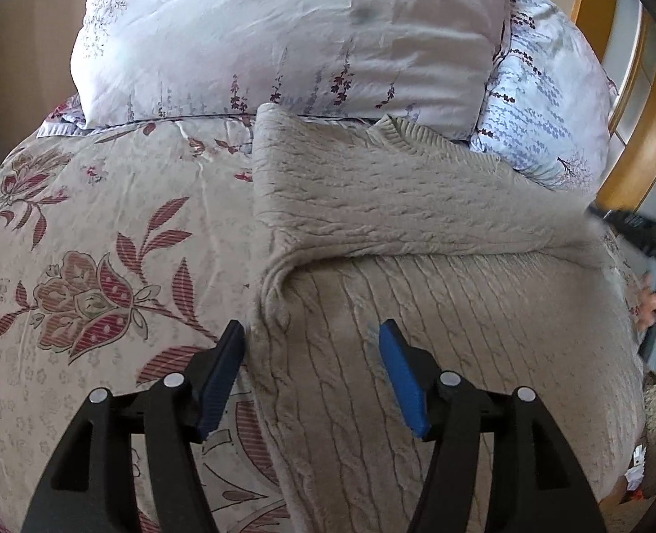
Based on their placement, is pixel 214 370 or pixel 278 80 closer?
pixel 214 370

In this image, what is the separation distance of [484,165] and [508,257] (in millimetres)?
179

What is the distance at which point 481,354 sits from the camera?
13.2 cm

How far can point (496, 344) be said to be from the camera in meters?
0.14

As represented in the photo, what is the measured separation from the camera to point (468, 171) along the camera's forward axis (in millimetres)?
275

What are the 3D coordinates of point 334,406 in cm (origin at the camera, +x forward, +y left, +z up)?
(10.3, -0.3, -5.7)

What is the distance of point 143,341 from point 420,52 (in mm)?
331

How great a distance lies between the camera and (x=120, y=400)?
0.201 ft

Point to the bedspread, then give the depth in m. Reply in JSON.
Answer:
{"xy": [90, 243], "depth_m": 0.125}

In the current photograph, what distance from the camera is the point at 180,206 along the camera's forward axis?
0.522 feet

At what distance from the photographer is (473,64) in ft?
0.79

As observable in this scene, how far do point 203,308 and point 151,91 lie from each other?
22.1 cm

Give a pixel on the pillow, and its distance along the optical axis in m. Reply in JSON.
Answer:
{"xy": [270, 41], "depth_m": 0.172}

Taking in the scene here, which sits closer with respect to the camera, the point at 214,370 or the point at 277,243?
the point at 214,370

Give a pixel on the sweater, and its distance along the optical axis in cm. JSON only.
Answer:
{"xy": [427, 218], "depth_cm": 18.6}

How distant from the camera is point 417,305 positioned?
0.14m

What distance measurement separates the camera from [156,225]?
0.479 ft

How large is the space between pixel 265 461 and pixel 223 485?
2.1 cm

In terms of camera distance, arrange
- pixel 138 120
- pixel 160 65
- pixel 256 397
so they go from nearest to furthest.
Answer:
pixel 256 397 → pixel 160 65 → pixel 138 120

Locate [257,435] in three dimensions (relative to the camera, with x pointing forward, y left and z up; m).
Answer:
(0.095, 0.028, -0.070)
